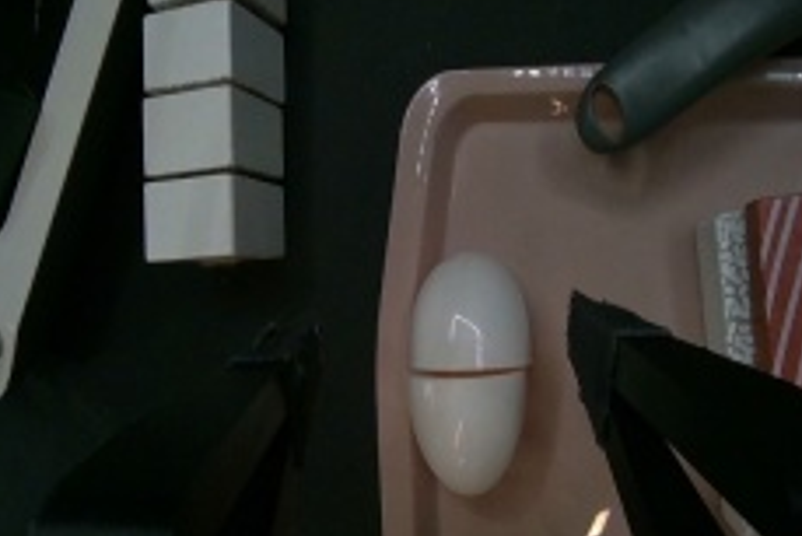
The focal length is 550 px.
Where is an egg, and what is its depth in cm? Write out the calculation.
Location: (471, 355)
Opposite edges: (411, 373), (527, 373)
Apparent span = 527 - 411 = 116 px
Physical span ≈ 3.4 cm
Depth = focal length · physical span / apparent span = 550 · 3.4 / 116 = 16.1 cm
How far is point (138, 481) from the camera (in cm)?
7.7
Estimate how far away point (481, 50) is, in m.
0.183
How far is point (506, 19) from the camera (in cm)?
18.1
